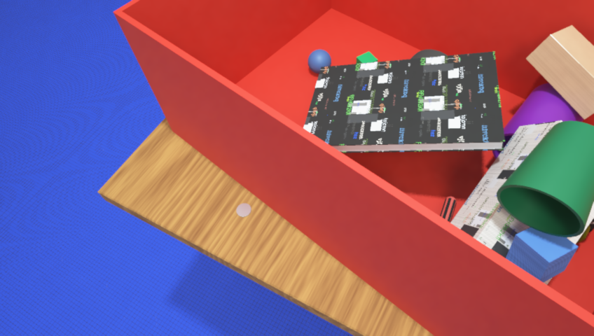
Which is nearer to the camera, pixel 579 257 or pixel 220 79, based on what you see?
pixel 220 79

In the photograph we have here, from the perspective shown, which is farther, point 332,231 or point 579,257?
point 579,257

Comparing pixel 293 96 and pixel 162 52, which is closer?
pixel 162 52

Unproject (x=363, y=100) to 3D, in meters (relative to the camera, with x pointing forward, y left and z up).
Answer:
(0.539, -0.087, 0.088)

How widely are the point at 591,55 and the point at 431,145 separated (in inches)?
9.01

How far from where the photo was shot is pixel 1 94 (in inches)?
67.83

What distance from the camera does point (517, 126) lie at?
0.51 meters

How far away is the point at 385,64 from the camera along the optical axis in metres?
0.57

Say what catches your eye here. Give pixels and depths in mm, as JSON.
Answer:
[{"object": "coin", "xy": [244, 210], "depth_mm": 572}, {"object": "cup", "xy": [557, 178], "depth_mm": 332}, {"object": "cube", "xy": [541, 253], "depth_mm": 362}, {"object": "book", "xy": [410, 105], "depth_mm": 510}]

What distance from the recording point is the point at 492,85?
1.625 ft

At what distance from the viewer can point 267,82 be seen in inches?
27.75

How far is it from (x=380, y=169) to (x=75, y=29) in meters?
1.89

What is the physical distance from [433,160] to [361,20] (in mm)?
327

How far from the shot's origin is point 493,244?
0.41m

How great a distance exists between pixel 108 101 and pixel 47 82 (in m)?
0.32

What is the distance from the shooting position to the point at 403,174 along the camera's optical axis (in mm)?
586

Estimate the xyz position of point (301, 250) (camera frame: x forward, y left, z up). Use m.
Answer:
(0.536, -0.006, -0.106)

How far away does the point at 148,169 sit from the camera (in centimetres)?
62.3
